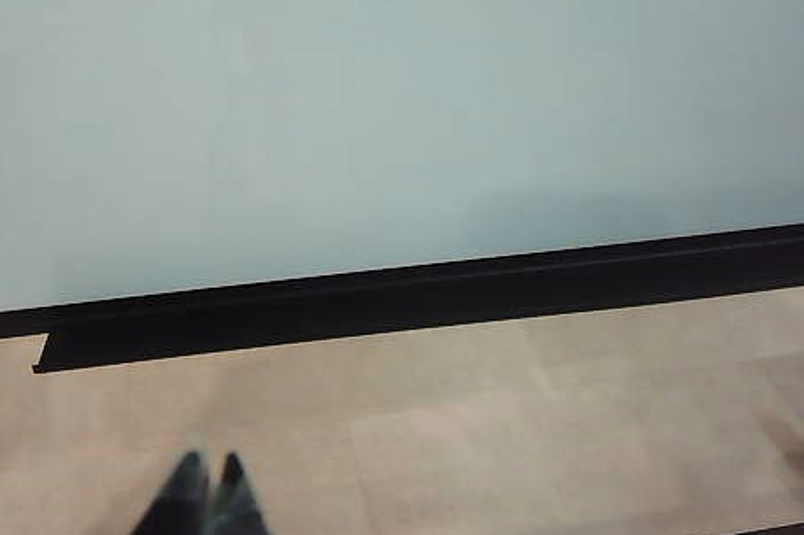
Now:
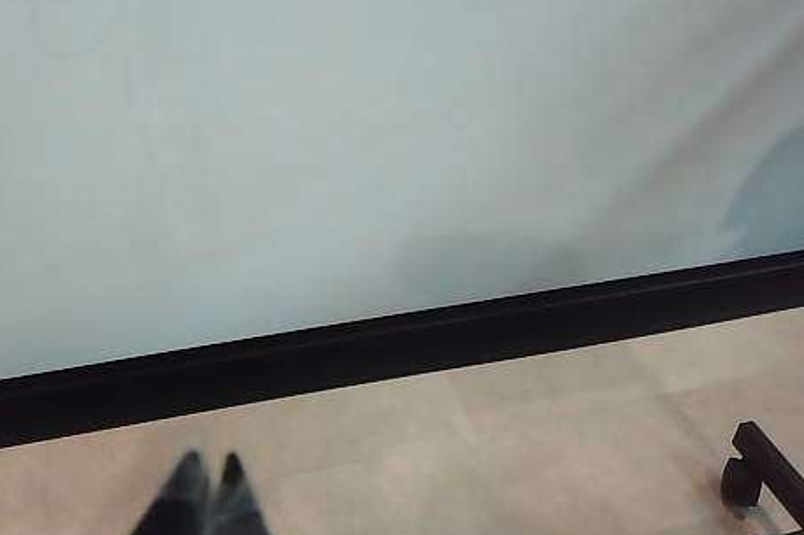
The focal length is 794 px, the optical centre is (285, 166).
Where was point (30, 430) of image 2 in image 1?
[113, 355]
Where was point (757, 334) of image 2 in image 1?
out of view
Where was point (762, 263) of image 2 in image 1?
out of view
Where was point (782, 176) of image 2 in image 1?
out of view
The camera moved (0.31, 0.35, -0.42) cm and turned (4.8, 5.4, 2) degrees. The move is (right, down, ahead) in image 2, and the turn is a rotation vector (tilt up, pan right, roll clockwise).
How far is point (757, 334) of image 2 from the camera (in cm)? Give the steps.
In image 1: out of view, so can't triangulate
Estimated depth ≈ 39.4 cm
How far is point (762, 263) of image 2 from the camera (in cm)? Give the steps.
In image 1: out of view, so can't triangulate
Estimated depth ≈ 42.2 cm
